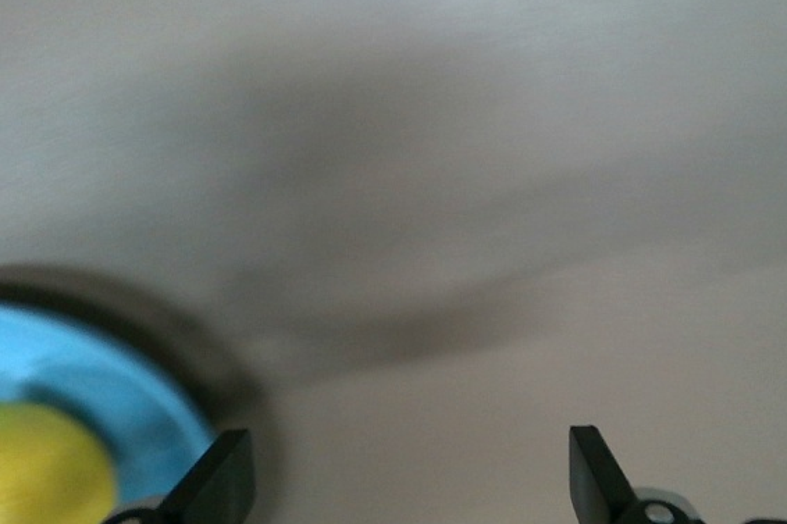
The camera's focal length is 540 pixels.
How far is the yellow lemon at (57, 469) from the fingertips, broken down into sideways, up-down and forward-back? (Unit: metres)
0.152 meters to the left, 0.043 meters down and 0.056 meters forward.
